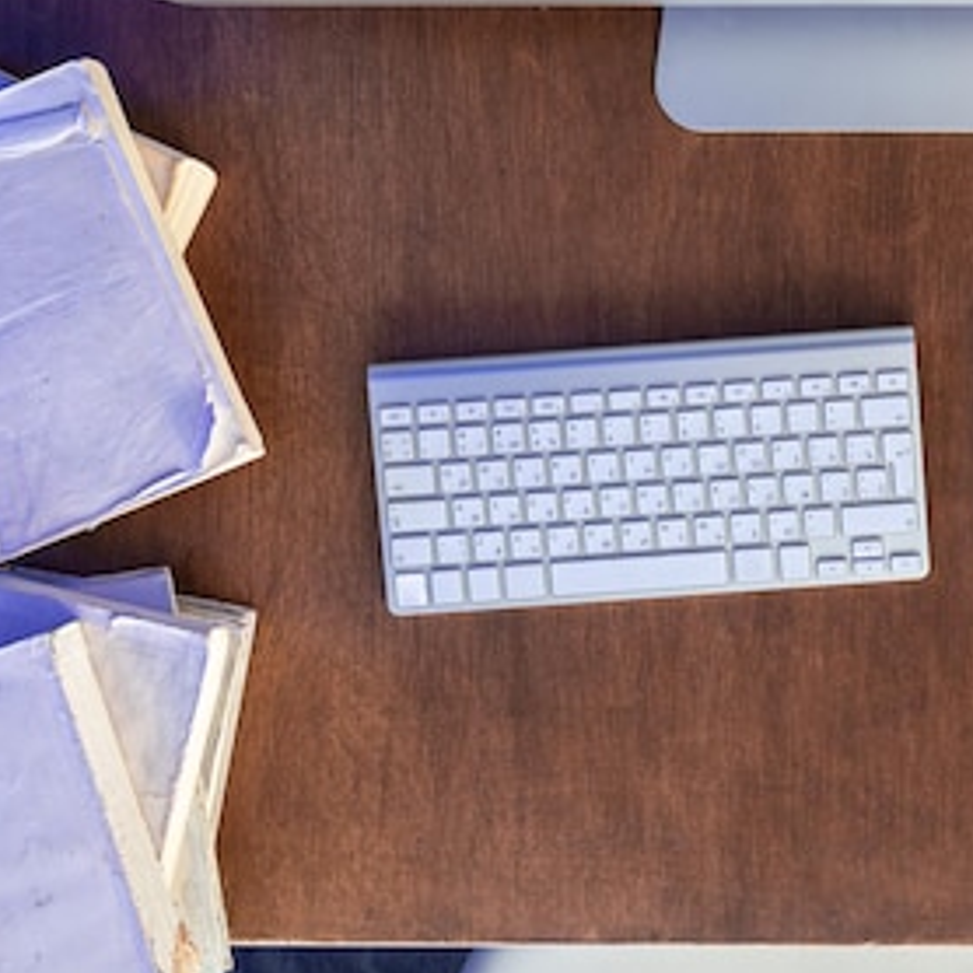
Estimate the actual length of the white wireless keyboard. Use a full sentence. In real life, the white wireless keyboard is about 27cm long.
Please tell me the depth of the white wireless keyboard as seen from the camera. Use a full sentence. Measured from the camera, the white wireless keyboard is 124cm away.
